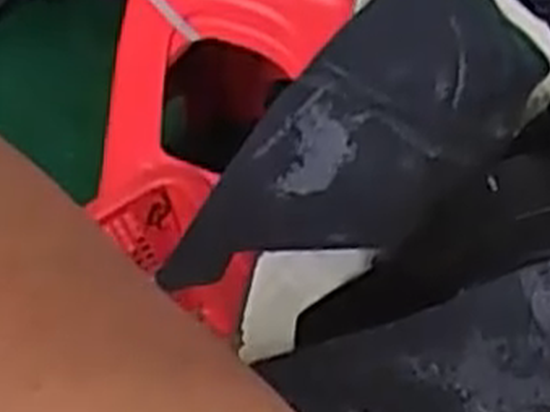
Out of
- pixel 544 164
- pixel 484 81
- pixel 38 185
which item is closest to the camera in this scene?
pixel 38 185

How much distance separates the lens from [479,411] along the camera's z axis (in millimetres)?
443

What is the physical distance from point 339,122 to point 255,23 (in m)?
0.819

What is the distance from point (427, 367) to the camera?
1.493ft

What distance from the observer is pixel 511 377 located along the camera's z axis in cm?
45.1

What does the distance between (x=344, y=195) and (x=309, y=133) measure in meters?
0.039

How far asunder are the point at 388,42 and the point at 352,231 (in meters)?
0.127

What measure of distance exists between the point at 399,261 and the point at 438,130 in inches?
2.98

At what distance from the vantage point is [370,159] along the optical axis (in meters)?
0.565

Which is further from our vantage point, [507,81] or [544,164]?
[507,81]

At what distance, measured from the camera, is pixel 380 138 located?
0.570 m

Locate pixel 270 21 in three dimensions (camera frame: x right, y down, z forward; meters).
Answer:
(-0.005, -0.218, 1.367)

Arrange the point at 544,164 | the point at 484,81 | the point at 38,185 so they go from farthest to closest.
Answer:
the point at 484,81
the point at 544,164
the point at 38,185

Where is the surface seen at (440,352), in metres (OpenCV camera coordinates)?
(0.065, 0.057, 0.459)

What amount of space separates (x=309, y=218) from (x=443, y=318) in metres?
0.107

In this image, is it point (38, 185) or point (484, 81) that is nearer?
point (38, 185)

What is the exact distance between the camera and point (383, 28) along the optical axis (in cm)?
62.7

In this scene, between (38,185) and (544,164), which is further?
(544,164)

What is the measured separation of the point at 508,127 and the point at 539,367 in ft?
0.501

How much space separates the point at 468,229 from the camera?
52.7 centimetres

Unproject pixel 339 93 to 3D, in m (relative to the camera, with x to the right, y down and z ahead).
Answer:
(0.033, -0.057, 0.584)

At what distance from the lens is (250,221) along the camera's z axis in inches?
22.15

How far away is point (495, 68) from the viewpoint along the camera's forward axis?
2.020 ft
